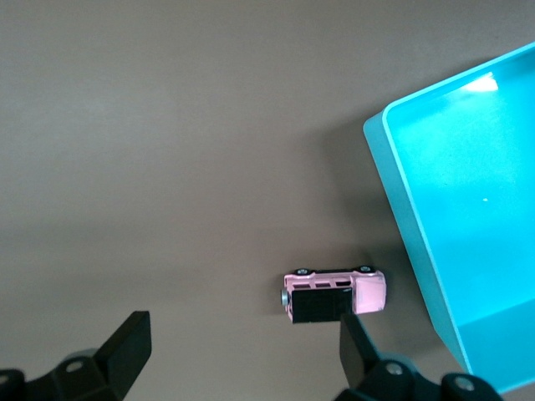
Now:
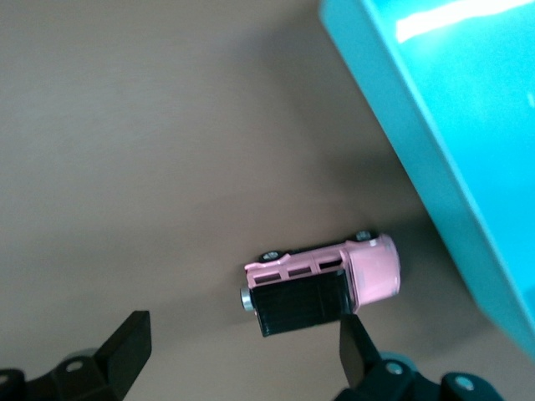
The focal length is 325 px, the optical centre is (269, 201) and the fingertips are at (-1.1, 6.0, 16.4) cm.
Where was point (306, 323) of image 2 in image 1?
[321, 319]
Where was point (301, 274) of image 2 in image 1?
[324, 287]
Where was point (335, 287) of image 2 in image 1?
[344, 299]
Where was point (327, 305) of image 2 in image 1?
[337, 309]
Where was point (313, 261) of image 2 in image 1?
[331, 279]
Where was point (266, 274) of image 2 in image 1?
[300, 283]
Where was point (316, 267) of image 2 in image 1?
[334, 284]
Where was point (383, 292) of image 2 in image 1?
[372, 308]
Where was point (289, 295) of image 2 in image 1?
[315, 299]
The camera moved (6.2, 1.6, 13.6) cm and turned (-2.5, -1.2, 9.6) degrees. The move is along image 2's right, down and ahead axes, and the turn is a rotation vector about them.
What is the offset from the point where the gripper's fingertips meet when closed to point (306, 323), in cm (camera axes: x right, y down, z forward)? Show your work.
In image 1: (321, 319)
Lens distortion: small
Without the rotation = (321, 319) rotated by (2.5, 1.2, -9.6) degrees = (345, 293)
Shift in x = 345 − 306 = 39 px
Pixels from centre = 345 − 269 = 76 px
Depth = (focal length × move right − pixels from centre × move ahead) ÷ shift = (325 × 6.2 − 76 × 13.6) ÷ 39 = (2015 − 1033.6) ÷ 39 = 981.4 ÷ 39 = 25.2 cm
Right of the camera = (x − centre x) × depth ÷ focal length = (306 − 269) × 25.2 ÷ 325 = 2.9 cm
Down from the camera = (y − centre y) × depth ÷ focal length = (323 − 201) × 25.2 ÷ 325 = 9.5 cm
From the fingertips = (right, down, depth) − fingertips = (2.9, 9.5, 25.2) − (-1.1, 6.0, 16.4) = (4.0, 3.5, 8.8) cm
Between the fingers? no
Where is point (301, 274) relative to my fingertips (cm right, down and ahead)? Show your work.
In image 1: (324, 287)
Lens distortion: small
Without the rotation = (324, 287) rotated by (2.5, 1.2, -9.6) degrees = (343, 262)
Shift in x = 343 − 301 = 42 px
Pixels from centre = 343 − 269 = 74 px
Depth = (focal length × move right − pixels from centre × move ahead) ÷ shift = (325 × 6.2 − 74 × 13.6) ÷ 42 = (2015 − 1006.4) ÷ 42 = 1008.6 ÷ 42 = 24.0 cm
Right of the camera = (x − centre x) × depth ÷ focal length = (301 − 269) × 24.0 ÷ 325 = 2.4 cm
Down from the camera = (y − centre y) × depth ÷ focal length = (274 − 201) × 24.0 ÷ 325 = 5.4 cm
From the fingertips = (right, down, depth) − fingertips = (2.4, 5.4, 24.0) − (-1.1, 6.0, 16.4) = (3.5, -0.6, 7.6) cm
Between the fingers? no
